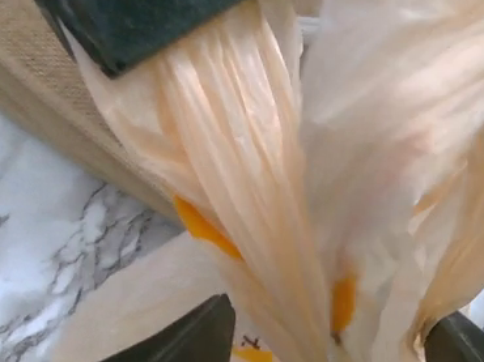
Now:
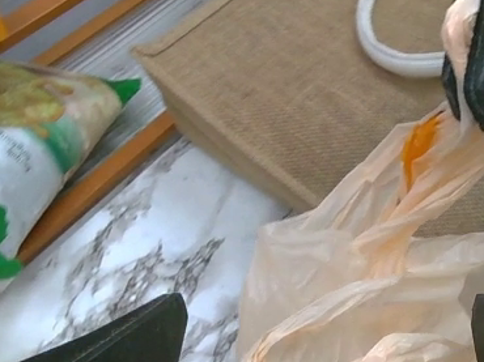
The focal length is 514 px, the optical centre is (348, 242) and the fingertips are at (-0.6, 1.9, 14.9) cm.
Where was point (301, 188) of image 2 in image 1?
[134, 162]
